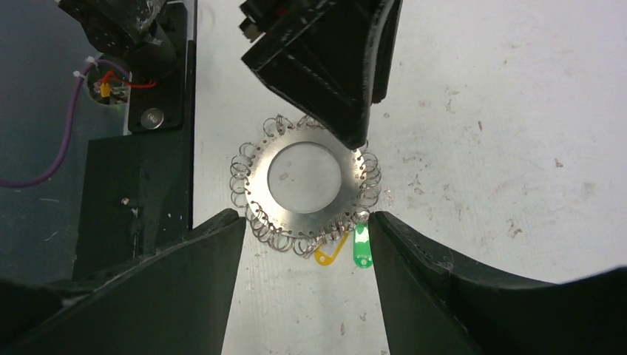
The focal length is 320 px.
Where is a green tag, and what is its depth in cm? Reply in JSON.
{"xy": [362, 255], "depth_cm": 34.1}
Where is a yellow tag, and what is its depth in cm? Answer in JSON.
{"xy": [325, 259], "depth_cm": 34.4}
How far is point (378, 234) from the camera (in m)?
0.128
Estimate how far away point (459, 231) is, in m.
0.343
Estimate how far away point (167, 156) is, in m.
0.393
